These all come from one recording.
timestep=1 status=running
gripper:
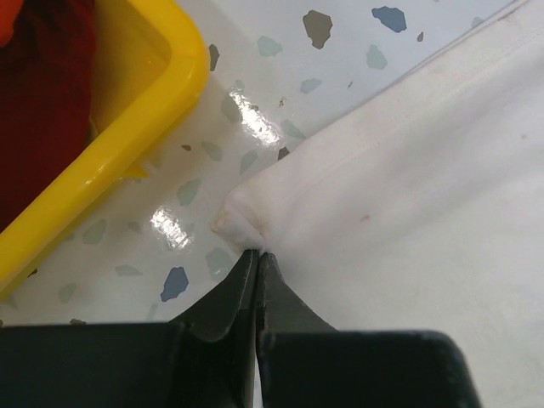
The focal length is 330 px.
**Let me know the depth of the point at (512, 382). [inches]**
7

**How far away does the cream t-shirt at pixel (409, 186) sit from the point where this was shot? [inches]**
7

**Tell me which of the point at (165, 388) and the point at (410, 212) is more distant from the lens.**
point at (410, 212)

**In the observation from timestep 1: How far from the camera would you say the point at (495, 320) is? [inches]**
7

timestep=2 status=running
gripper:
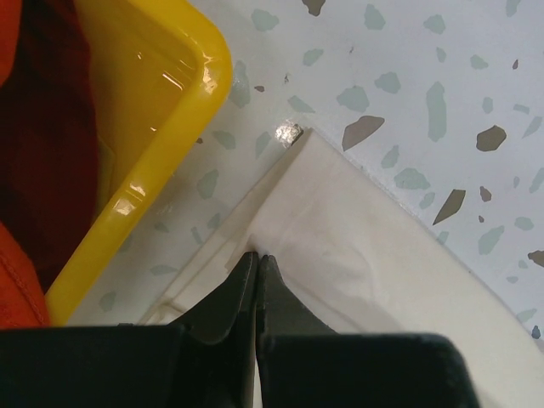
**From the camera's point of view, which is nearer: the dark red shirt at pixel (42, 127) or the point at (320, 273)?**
dark red shirt at pixel (42, 127)

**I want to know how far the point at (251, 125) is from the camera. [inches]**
7

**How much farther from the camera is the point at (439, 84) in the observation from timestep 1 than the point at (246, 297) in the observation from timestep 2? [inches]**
3

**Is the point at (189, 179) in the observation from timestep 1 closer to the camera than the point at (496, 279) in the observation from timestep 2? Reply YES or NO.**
YES

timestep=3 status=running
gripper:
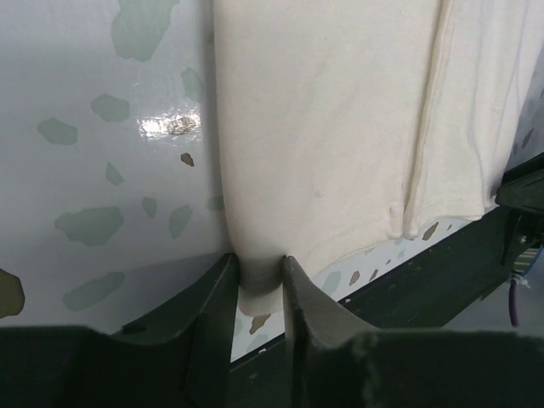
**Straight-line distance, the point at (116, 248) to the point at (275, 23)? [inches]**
4

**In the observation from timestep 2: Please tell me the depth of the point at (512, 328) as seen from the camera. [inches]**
9

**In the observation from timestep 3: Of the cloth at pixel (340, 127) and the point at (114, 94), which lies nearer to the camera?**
point at (114, 94)

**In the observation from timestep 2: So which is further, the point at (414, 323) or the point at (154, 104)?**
point at (414, 323)

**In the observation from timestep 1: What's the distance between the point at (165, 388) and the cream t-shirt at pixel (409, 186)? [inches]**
7

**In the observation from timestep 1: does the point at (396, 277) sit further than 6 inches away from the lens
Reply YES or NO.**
YES

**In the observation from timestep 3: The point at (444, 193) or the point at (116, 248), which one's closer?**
point at (116, 248)

